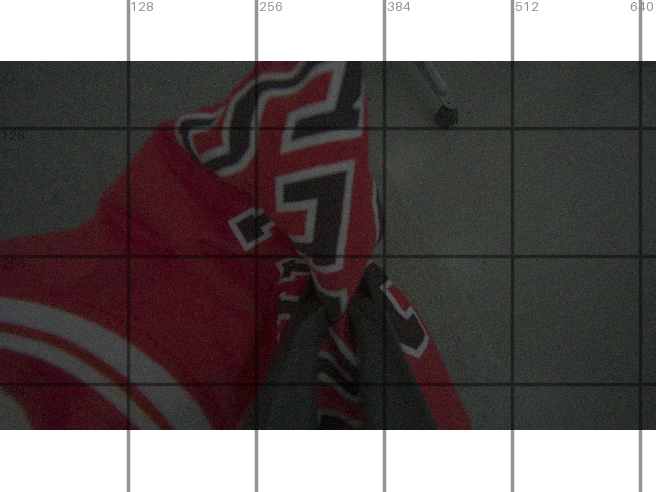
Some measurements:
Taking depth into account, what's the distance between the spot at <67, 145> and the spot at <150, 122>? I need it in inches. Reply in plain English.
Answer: In the real scene, the spot at <67, 145> and the spot at <150, 122> are separated by 1.8 inches, point to point.
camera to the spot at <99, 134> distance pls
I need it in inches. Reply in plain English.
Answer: Relative to the camera, the spot at <99, 134> sits at a depth of 5.5 inches.
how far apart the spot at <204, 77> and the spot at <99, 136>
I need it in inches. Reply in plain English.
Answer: The spot at <99, 136> lies at a distance from the spot at <204, 77> of about 3.2 inches.
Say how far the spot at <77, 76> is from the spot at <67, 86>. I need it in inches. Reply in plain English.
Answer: Between the spot at <77, 76> and the spot at <67, 86>, the distance is 0.4 inches.
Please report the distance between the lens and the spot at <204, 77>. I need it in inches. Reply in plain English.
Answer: The estimated depth of the spot at <204, 77> from the camera is 7.0 inches.
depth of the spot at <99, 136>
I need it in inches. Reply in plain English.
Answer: Along the camera's viewing axis, the spot at <99, 136> is 5.5 inches out.
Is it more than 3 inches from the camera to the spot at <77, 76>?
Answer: Yes.
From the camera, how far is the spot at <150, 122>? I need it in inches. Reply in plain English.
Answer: The depth of the spot at <150, 122> is 6.0 inches.
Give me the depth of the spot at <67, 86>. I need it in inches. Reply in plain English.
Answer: The spot at <67, 86> sits 5.8 inches from the camera.
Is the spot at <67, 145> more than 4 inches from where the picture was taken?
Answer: Yes.
